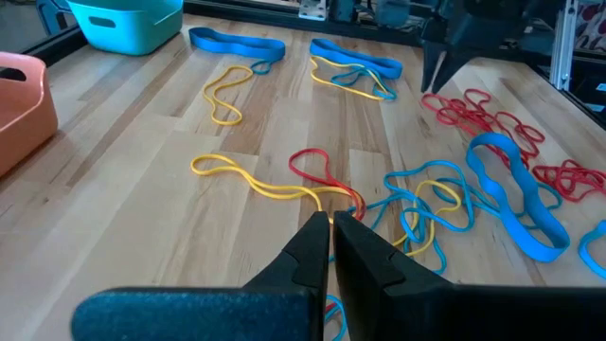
1. Suppose a fan blew on the orange basket at (x=28, y=115) from the side that faces the centre of the picture. Which way would it get pushed, right or left?
left
2. If you were aiming the camera, would you swing it right or left to put the teal-green basket at (x=127, y=26) dead centre?
left
3. If the goal is to get the teal-green basket at (x=127, y=26) farther from the photo's vertical midline, should I tap its right or left side?
right
